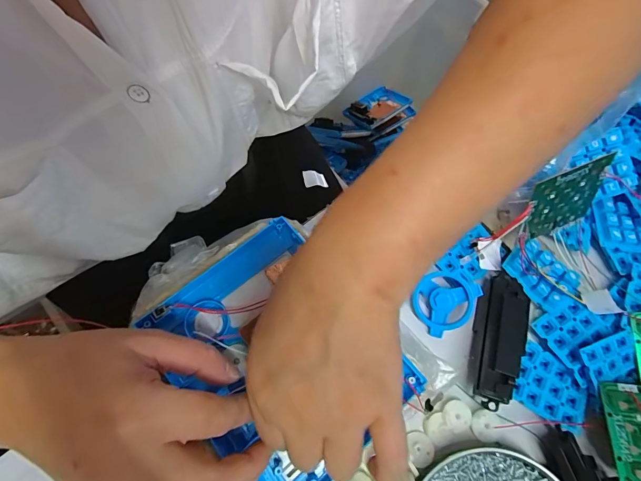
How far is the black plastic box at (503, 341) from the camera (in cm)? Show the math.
Edges: (507, 273), (490, 410)
Physical span ≈ 10.9 cm
Apparent span = √((507 − 490)² + (410 − 273)²) = 138 px
Focal length ≈ 360 px
Distance = focal length × physical span ÷ apparent span = 360 × 10.9 ÷ 138 = 28.4 cm
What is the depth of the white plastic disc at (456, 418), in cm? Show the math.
Edges: (456, 399), (456, 432)
Physical span ≈ 2.6 cm
Apparent span = 432 − 399 = 33 px
Distance = focal length × physical span ÷ apparent span = 360 × 2.6 ÷ 33 = 28.4 cm
